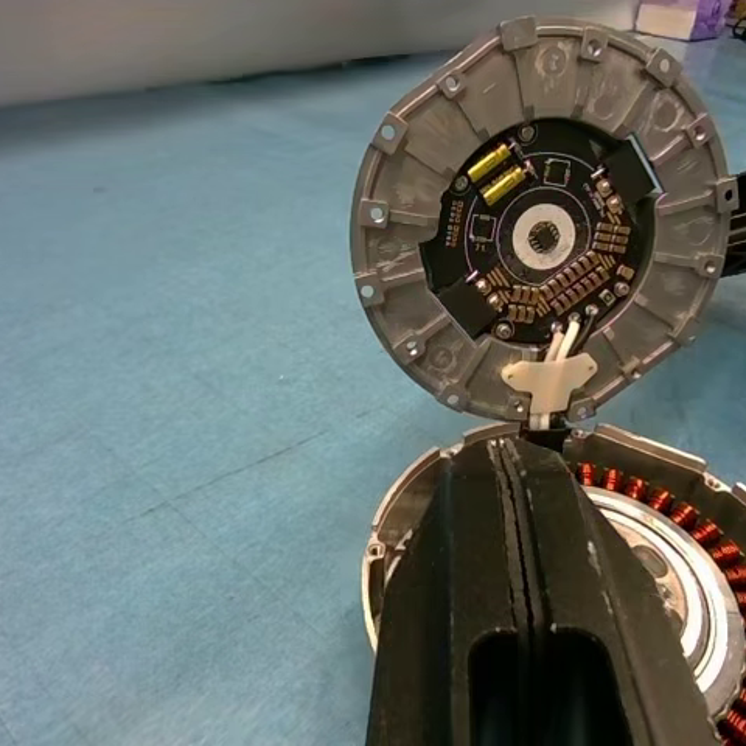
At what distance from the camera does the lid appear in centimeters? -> 14 centimeters
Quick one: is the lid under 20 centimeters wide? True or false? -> true
